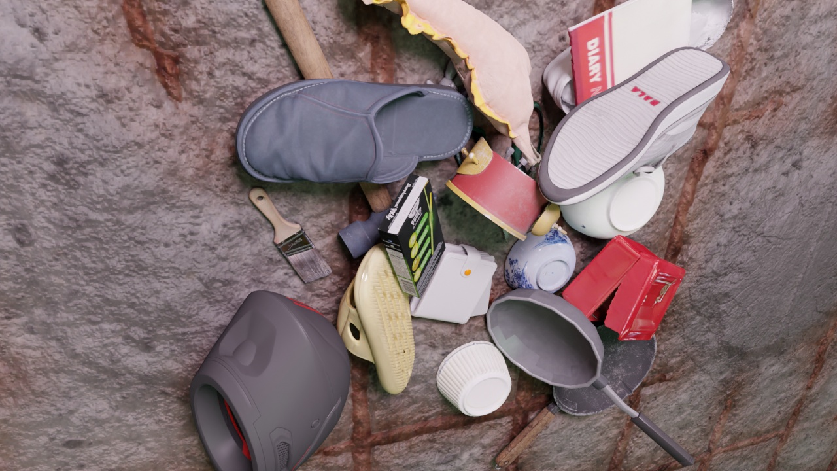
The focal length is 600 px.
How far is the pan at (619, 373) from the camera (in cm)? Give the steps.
Edge pixels: (609, 329), (498, 469)
Actual span across the view ≈ 30.6 cm
Span in pixels = √((609 - 498)² + (469 - 329)²) = 179 px
Depth = focal length · actual span / span in pixels = 600 · 30.6 / 179 = 102.6 cm
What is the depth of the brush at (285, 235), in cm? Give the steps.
Edge pixels: (254, 187), (318, 279)
Actual span across the view ≈ 13.6 cm
Span in pixels = √((318 - 254)² + (279 - 187)²) = 112 px
Depth = focal length · actual span / span in pixels = 600 · 13.6 / 112 = 72.9 cm
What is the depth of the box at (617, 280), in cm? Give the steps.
Edge pixels: (575, 276), (659, 324)
Actual span across the view ≈ 14.0 cm
Span in pixels = √((659 - 575)² + (324 - 276)²) = 97 px
Depth = focal length · actual span / span in pixels = 600 · 14.0 / 97 = 86.6 cm
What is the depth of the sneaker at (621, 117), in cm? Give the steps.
Edge pixels: (537, 181), (729, 69)
Actual span across the view ≈ 26.0 cm
Span in pixels = √((729 - 537)² + (181 - 69)²) = 222 px
Depth = focal length · actual span / span in pixels = 600 · 26.0 / 222 = 70.3 cm
